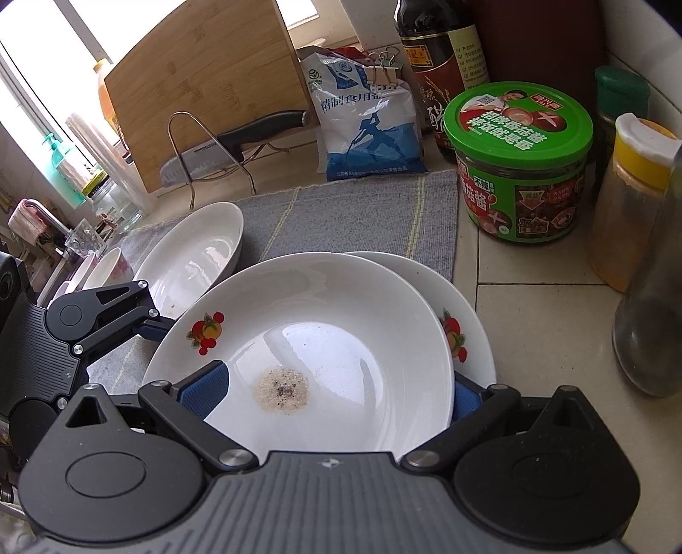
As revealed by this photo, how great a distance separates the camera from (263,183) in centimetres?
40.9

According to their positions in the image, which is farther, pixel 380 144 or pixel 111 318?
pixel 380 144

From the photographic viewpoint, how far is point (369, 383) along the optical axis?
15.1cm

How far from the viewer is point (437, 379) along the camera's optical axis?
114 mm

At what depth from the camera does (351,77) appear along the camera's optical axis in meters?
0.276

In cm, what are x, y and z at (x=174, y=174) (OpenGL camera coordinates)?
(-24.8, 18.7, -44.1)

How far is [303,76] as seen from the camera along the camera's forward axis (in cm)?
30.4

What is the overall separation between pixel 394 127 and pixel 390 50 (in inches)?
5.02

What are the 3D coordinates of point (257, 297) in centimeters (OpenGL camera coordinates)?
(-4.4, -0.4, -19.1)

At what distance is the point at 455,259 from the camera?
0.687ft

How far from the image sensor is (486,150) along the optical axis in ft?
0.491

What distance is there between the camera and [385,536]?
0.122 ft

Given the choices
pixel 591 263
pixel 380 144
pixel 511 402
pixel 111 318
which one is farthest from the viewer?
pixel 380 144

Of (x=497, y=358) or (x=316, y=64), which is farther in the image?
(x=316, y=64)

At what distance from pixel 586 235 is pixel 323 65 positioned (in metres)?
0.302

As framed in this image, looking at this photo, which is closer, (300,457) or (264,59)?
(300,457)

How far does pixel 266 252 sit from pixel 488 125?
0.743 ft

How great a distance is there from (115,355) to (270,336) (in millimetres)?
279

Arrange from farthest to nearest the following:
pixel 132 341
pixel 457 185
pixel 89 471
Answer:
pixel 132 341 > pixel 457 185 > pixel 89 471

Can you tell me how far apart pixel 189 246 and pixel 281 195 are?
0.439 ft

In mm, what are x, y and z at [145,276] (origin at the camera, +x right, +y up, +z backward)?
(-234, 19, -356)

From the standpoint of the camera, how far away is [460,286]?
0.196 m

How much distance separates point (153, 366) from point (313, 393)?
9.7cm
